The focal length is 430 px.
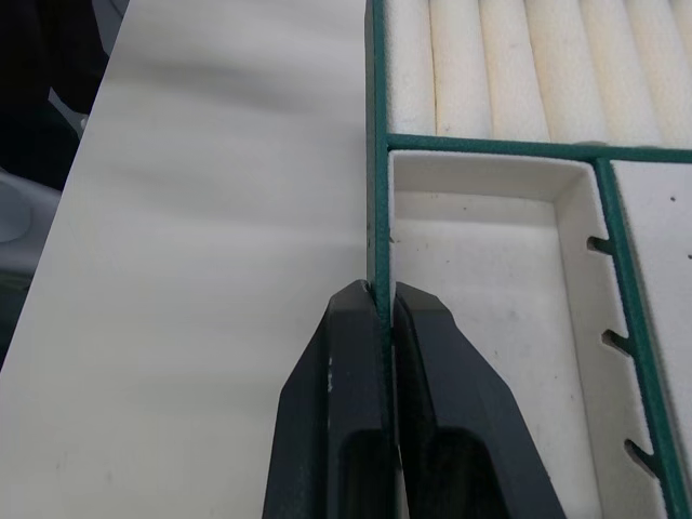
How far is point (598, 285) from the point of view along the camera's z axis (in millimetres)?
107

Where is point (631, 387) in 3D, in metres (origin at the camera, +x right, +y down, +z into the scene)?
(0.064, 0.028, 0.093)

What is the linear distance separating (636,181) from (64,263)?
0.740ft

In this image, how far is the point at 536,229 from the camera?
0.412 feet

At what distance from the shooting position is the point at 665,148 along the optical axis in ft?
0.39

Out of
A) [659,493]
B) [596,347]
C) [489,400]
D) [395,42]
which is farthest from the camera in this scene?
[395,42]

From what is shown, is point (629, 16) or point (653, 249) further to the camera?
point (629, 16)

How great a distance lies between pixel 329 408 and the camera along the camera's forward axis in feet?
0.19

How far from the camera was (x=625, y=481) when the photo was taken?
9.2cm

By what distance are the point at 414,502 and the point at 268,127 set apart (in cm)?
21.3

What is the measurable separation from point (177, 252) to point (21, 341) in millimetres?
73

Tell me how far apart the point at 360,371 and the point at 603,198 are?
8.8cm

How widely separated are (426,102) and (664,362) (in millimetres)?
87

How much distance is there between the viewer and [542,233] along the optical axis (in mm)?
126

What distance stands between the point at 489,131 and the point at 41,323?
194mm

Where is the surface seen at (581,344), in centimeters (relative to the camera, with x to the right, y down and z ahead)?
(6.2, 2.2, 11.1)

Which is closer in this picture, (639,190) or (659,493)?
(659,493)

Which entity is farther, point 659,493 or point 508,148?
point 508,148

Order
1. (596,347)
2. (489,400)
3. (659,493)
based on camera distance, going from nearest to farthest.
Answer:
(489,400), (659,493), (596,347)

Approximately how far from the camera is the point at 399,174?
118mm

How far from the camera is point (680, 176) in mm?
115

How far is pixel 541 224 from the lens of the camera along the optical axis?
126 millimetres

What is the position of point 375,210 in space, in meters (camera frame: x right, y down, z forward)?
(0.007, -0.012, 0.101)
